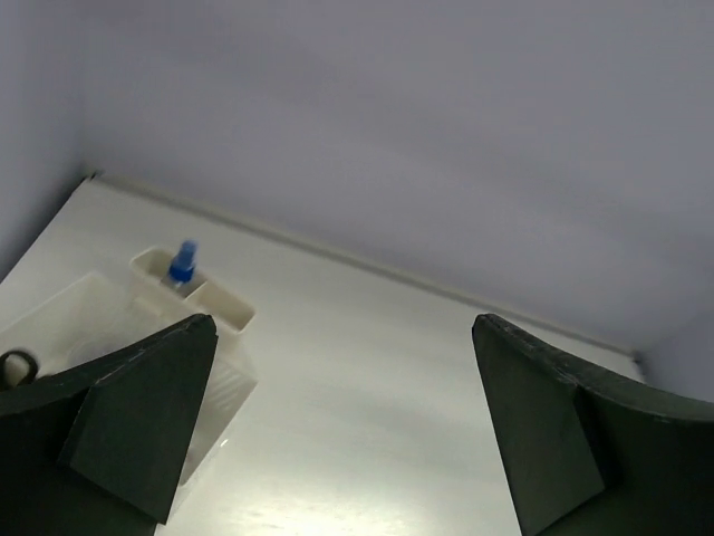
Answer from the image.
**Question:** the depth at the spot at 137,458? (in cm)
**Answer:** 10.0 cm

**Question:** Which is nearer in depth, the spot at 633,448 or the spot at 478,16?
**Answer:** the spot at 633,448

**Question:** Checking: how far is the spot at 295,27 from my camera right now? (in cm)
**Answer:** 53.6 cm

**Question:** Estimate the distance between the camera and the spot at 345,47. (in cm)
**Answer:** 55.3 cm

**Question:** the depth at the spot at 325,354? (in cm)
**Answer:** 60.4 cm

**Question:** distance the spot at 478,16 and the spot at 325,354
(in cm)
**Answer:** 47.4 cm

